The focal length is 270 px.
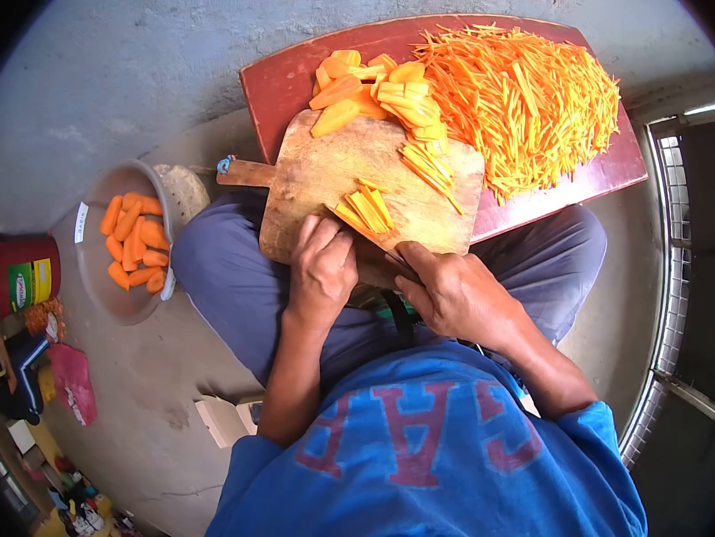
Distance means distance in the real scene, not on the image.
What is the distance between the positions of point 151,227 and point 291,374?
1.581ft

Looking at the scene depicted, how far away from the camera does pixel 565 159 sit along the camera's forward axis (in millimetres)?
365

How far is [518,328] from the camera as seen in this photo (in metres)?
0.24

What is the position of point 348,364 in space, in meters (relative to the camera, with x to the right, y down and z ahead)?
(-0.014, 0.137, 0.375)

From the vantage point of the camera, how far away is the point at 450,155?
357mm

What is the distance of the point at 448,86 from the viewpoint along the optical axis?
0.32m

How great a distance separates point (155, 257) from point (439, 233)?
1.936 ft

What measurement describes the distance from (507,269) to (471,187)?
164mm

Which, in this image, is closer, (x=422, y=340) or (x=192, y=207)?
(x=422, y=340)

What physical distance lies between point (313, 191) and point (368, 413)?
289 mm

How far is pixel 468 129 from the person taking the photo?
0.34 metres

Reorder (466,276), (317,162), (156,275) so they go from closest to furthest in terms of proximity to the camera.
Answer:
(466,276) → (317,162) → (156,275)

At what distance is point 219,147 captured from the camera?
0.82 m

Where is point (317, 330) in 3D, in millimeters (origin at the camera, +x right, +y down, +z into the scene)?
(-48, 75, 323)

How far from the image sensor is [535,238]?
0.41 m

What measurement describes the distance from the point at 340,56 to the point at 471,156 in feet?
0.89

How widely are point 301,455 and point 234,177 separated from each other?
1.237 ft

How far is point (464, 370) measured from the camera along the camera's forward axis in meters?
0.29

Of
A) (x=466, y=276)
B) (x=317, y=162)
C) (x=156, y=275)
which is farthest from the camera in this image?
(x=156, y=275)

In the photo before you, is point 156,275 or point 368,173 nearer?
point 368,173

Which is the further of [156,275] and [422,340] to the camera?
[156,275]

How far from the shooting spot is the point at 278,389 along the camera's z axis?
0.33 metres

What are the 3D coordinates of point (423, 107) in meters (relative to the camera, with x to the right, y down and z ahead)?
(0.088, -0.223, 0.323)
